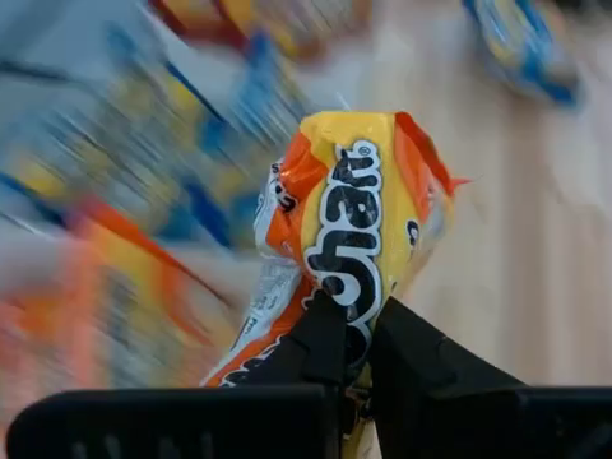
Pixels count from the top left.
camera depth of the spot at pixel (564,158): 0.361 m.
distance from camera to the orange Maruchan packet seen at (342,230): 0.091 m.
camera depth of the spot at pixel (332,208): 0.094 m.
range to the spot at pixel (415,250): 0.099 m.
